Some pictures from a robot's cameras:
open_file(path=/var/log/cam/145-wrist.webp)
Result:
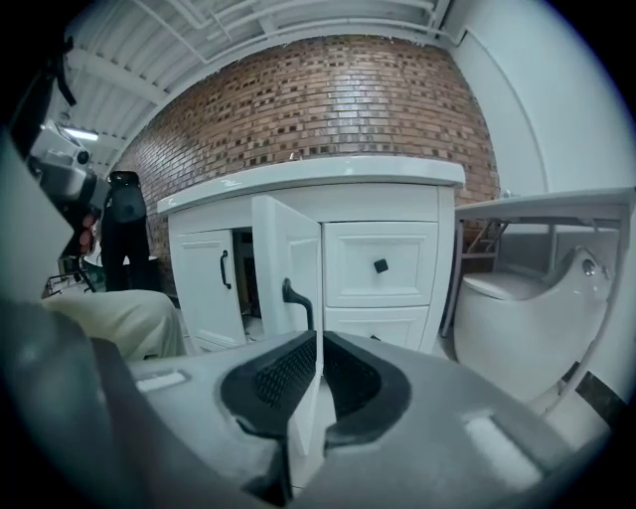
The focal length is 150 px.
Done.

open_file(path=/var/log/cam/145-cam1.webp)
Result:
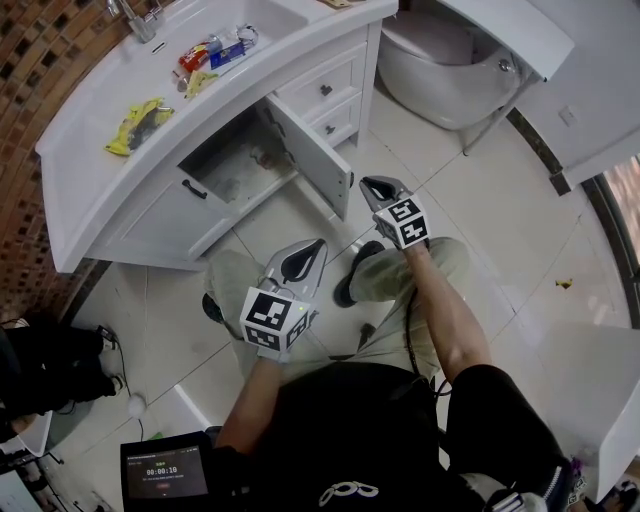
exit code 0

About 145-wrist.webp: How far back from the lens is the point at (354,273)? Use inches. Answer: 14.2
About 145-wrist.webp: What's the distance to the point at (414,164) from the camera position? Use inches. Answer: 10.8
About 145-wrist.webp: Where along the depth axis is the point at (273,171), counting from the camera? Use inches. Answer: 12.6
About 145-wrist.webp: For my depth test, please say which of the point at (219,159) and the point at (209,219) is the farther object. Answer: point at (219,159)
